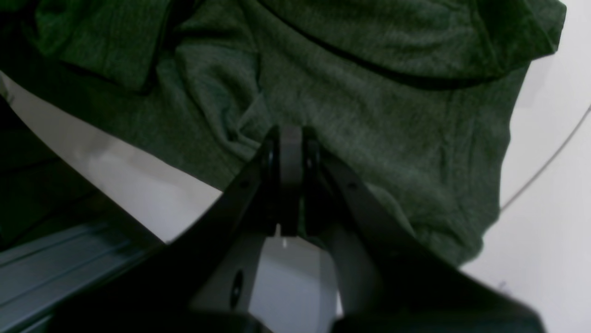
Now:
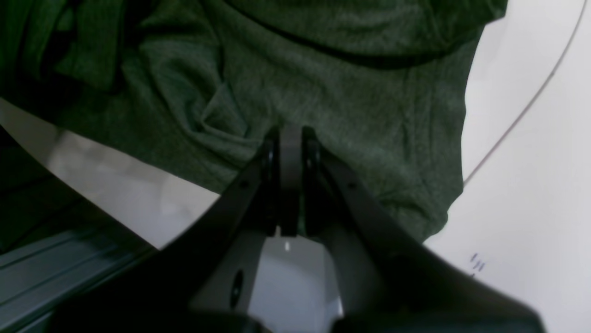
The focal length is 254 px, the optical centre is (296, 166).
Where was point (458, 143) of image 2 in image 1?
[498, 170]
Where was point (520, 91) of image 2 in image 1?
[567, 122]
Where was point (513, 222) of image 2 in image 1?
[548, 254]
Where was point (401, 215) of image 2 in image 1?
[434, 239]
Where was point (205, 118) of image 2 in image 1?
[240, 128]
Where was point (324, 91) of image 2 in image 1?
[363, 107]
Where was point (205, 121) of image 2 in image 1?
[240, 130]
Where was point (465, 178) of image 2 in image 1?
[502, 207]
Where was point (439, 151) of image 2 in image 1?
[478, 177]
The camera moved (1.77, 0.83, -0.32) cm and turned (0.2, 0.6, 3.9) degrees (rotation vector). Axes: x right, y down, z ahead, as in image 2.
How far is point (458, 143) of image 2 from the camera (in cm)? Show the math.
Match in image 1: (498, 170)
Lens distortion: small
Without the rotation = (498, 170) rotated by (-0.2, -0.6, -3.9) degrees = (494, 157)
Disparity in x = 494 - 458 = 36 px
Pixels from centre = 494 - 296 = 198 px
Depth = (focal length * move right - pixels from centre * move ahead) / disparity = (254 * 1.77 - 198 * (-0.32)) / 36 = (449.58 - (-63.36)) / 36 = 512.94 / 36 = 14.2 cm
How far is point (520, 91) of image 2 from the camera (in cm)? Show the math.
Match in image 1: (567, 122)
Lens distortion: small
Without the rotation = (567, 122) rotated by (-0.2, -0.6, -3.9) degrees = (558, 105)
Disparity in x = 558 - 520 = 38 px
Pixels from centre = 558 - 296 = 262 px
Depth = (focal length * move right - pixels from centre * move ahead) / disparity = (254 * 1.77 - 262 * (-0.32)) / 38 = (449.58 - (-83.84)) / 38 = 533.42 / 38 = 14.0 cm
